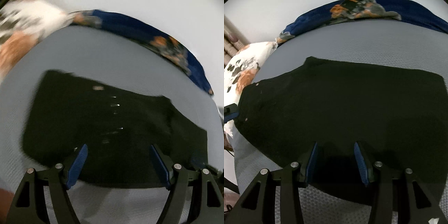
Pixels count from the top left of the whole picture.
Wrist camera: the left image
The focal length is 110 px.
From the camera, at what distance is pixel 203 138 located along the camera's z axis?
0.298m

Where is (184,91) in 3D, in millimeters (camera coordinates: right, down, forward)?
(313, -94, 376)

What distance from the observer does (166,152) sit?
21.3 cm

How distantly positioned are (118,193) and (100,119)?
14.1 centimetres

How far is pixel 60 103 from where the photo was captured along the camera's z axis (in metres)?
0.179

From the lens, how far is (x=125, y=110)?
219 mm

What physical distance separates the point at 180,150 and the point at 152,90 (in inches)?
7.41

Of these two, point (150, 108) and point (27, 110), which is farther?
point (150, 108)

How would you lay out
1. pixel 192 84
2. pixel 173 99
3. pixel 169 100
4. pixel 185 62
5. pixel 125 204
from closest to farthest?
pixel 125 204 → pixel 169 100 → pixel 173 99 → pixel 185 62 → pixel 192 84

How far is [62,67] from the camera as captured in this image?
0.733ft

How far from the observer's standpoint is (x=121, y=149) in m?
0.184

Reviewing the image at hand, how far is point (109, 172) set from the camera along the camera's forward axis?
0.160m

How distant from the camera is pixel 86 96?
200mm

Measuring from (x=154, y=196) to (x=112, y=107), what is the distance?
214mm

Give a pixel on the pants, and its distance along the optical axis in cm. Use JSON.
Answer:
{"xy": [110, 120], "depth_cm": 19.9}

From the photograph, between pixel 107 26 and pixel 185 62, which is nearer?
pixel 107 26

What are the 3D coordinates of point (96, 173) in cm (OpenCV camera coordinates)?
(-2.8, 10.1, 15.2)

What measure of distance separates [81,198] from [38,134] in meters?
0.128
